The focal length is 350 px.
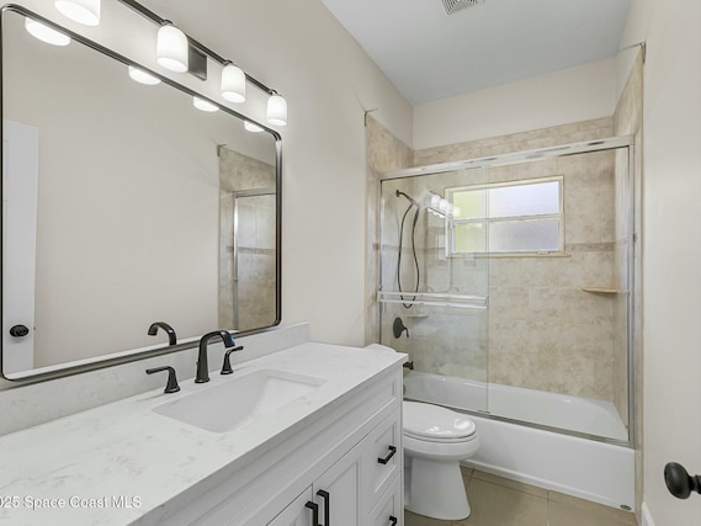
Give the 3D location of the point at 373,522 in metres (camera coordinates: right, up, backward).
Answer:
(0.08, -0.88, -1.19)

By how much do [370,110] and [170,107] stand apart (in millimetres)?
1573

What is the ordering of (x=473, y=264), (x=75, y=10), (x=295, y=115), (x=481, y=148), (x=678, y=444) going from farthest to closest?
1. (x=481, y=148)
2. (x=473, y=264)
3. (x=295, y=115)
4. (x=678, y=444)
5. (x=75, y=10)

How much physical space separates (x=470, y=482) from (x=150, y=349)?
1.92 metres

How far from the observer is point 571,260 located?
8.44ft

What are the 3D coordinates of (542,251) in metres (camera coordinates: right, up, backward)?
(1.52, 0.09, -2.67)

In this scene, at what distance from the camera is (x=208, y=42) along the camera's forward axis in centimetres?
135

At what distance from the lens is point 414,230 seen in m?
2.64

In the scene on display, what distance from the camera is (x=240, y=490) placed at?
2.37 ft

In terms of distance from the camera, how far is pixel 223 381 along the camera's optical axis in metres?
1.19

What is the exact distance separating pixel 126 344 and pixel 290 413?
0.57 m

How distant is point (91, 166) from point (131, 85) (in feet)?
0.97

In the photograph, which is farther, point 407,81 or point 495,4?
point 407,81

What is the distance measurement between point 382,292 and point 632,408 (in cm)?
160

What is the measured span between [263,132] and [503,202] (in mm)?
2111

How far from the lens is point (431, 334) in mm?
2580

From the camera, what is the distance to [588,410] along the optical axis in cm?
240

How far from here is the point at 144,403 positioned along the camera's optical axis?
990 millimetres

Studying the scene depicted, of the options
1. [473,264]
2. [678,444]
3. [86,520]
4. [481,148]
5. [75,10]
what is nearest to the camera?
[86,520]

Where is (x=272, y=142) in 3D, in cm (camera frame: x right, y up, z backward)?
(-35, 56, -163)

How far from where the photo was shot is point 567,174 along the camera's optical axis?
8.49 ft

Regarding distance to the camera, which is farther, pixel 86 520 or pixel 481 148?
pixel 481 148

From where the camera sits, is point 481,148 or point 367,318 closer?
point 367,318
